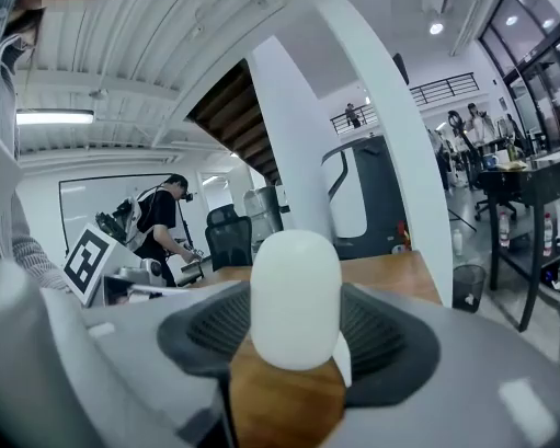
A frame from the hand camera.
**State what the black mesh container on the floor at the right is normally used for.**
It is normally used for holding trash.

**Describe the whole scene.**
A wide-angle view shows a bright, white-walled workspace with a rounded white object held up close in front of the camera. A person in a black shirt with a backpack leans over equipment on the left, near a white box with a black-and-white square marker. Office chairs, a wooden tabletop, a dark table on the right and an upper level with a railing are also visible.

**How far away does the point at column 368, row 203 sit from the point where this was shot (feet)?**
4.0 ft

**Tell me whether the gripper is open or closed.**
Closed around a white object

**Find the distance between the spot located at column 296, row 297 and the camera. Report lengths in feet.**
0.3 ft

